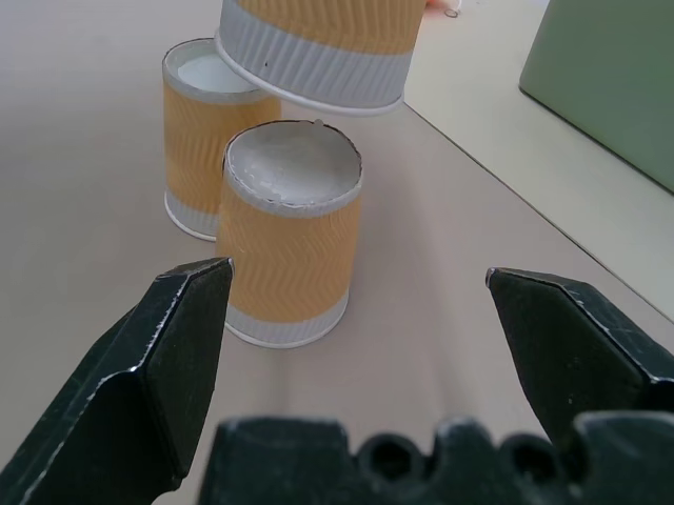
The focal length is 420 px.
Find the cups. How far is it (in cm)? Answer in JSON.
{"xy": [290, 247], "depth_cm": 15.8}
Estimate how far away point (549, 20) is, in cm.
35.6
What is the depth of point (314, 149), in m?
0.171
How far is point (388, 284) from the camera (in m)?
0.232
